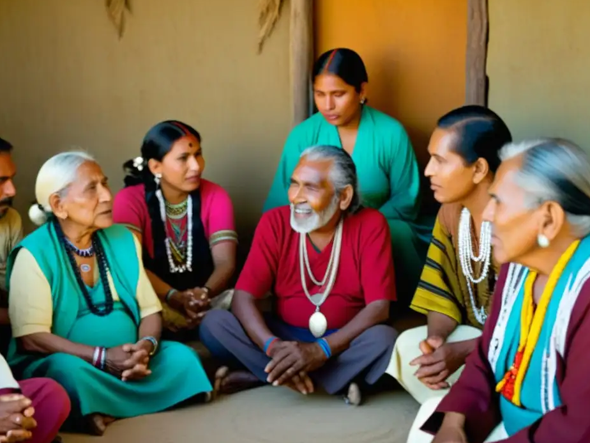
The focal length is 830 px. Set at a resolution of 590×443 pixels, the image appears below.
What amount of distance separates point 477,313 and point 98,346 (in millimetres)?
1818

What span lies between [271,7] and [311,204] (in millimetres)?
2443

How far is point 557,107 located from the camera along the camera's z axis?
5046 mm

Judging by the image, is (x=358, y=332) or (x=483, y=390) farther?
(x=358, y=332)

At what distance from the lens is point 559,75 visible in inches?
197

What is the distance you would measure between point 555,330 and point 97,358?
2209 millimetres

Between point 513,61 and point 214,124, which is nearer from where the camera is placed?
point 513,61

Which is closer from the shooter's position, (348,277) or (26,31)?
(348,277)

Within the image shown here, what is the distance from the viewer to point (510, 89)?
528 cm

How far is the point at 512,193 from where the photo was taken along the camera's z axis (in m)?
2.59

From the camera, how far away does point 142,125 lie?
21.2 feet

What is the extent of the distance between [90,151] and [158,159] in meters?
1.77

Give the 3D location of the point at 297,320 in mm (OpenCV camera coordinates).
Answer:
(15, 522, 4374)

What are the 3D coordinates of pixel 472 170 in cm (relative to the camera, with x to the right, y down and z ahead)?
(80, -23, 372)

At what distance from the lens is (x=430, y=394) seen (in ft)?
12.7

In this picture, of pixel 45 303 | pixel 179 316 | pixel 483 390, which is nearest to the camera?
pixel 483 390

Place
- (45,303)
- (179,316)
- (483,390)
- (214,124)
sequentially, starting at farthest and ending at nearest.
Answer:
(214,124) → (179,316) → (45,303) → (483,390)

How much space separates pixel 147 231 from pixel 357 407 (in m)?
1.69

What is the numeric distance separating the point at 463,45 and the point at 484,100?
55cm

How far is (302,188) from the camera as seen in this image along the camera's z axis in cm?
418

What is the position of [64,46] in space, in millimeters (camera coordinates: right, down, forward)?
(-1788, -1354, 6493)

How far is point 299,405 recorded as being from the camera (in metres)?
4.15

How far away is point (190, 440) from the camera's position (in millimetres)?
3750
